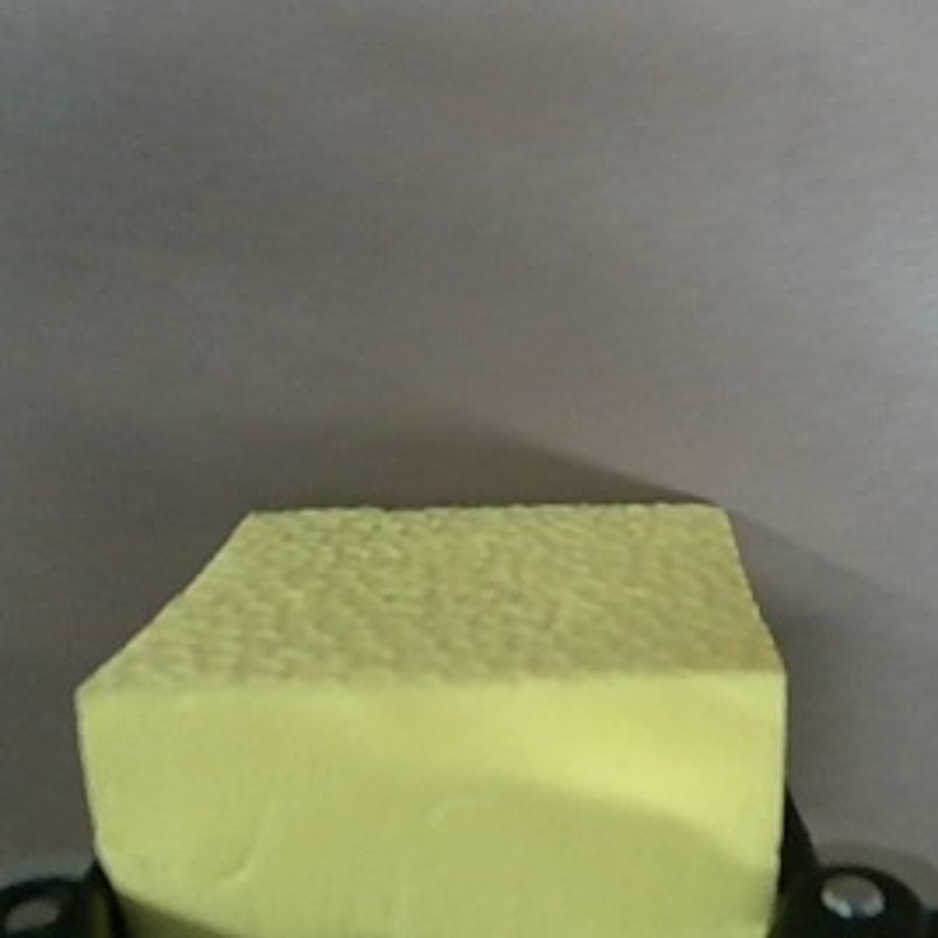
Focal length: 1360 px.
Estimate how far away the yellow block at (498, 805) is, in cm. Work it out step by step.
Actual size ≈ 5.5 cm
Edge pixels: (92, 805), (778, 805)
Size in the image = 778 - 92 = 686 px
Depth = focal length × actual size / size in the image = 1360 × 5.5 / 686 = 10.9 cm
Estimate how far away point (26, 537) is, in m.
0.18
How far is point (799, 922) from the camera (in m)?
0.11
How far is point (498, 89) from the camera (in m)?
0.17
